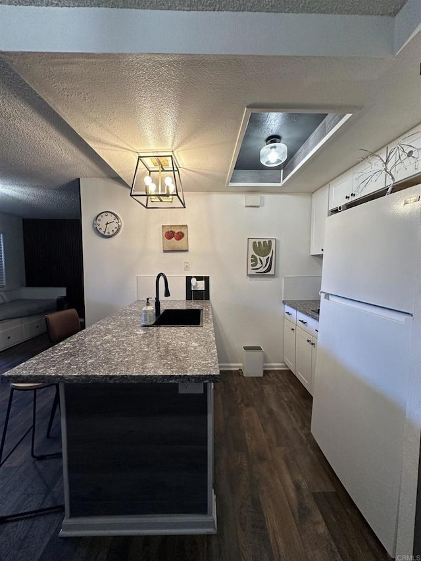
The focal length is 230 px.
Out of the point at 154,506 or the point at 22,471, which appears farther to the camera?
the point at 22,471

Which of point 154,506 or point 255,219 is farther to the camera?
point 255,219

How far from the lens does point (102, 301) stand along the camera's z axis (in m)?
2.89

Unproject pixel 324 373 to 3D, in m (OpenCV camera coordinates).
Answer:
(0.80, 0.65, 1.59)

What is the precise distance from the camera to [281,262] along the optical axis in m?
2.99

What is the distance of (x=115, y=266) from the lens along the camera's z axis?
2.88m

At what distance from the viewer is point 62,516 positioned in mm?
1241

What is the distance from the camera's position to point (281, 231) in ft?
9.76

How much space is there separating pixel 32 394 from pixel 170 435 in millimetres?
2247

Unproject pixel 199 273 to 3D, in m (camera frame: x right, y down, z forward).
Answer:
(-0.14, -0.09, 2.96)

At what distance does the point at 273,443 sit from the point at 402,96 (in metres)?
2.42

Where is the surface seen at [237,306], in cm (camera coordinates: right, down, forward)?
(36, 35, 299)

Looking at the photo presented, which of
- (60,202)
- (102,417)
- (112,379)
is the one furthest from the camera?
(60,202)

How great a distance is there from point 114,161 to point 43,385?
6.10 feet

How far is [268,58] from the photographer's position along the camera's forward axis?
1049mm

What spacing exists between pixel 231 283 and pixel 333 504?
7.02 feet

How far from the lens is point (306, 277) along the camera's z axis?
9.84 feet

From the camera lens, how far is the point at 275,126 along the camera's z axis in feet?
6.35

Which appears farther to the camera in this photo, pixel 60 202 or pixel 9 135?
pixel 60 202

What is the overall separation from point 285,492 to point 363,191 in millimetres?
2312

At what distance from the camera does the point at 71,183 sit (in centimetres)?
296

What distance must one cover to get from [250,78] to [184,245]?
192 centimetres

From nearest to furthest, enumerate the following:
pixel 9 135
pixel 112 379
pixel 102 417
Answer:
pixel 112 379 < pixel 102 417 < pixel 9 135
